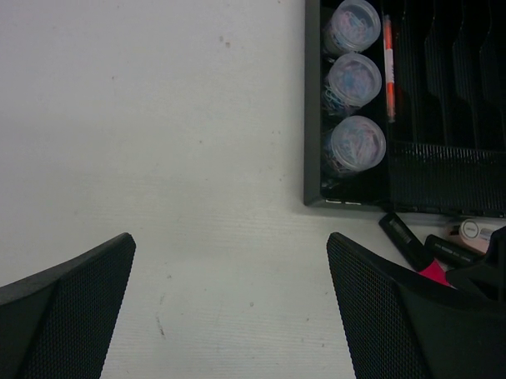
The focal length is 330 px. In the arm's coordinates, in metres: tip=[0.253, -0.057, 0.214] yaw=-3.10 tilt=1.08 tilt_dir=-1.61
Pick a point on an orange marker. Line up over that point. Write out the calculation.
Orange marker: pixel (388, 39)
Spot straight below the gripper: (205, 268)
Offset right in the picture: about 0.230 m
Offset up in the picture: about 0.297 m
Picture right, in the arm's axes = (cos(yaw), sin(yaw)) = (cos(-3.10), sin(-3.10)) = (-0.999, -0.042)
Picture up, in the arm's axes = (-sin(yaw), cos(yaw)) = (0.042, -0.999)
Move = offset right * picture right + offset up * picture up = 0.230 * (-0.999, -0.042) + 0.297 * (0.042, -0.999) = (-0.217, -0.306) m
Target = tip + move = (0.253, -0.057) + (-0.217, -0.306) = (0.036, -0.363) m
Length of the move = sqrt((-0.217)^2 + (-0.306)^2) = 0.375 m
Lined up before the move (within 0.02 m)? 0.375 >= 0.02, so no
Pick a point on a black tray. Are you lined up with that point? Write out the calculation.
Black tray: pixel (443, 164)
Spot straight below the gripper: (205, 268)
Offset right in the picture: about 0.294 m
Offset up in the picture: about 0.130 m
Picture right, in the arm's axes = (cos(yaw), sin(yaw)) = (cos(-3.10), sin(-3.10)) = (-0.999, -0.042)
Picture up, in the arm's axes = (-sin(yaw), cos(yaw)) = (0.042, -0.999)
Move = offset right * picture right + offset up * picture up = 0.294 * (-0.999, -0.042) + 0.130 * (0.042, -0.999) = (-0.288, -0.142) m
Target = tip + move = (0.253, -0.057) + (-0.288, -0.142) = (-0.035, -0.199) m
Length of the move = sqrt((-0.288)^2 + (-0.142)^2) = 0.321 m
Lined up (within 0.02 m)? 0.321 >= 0.02, so no
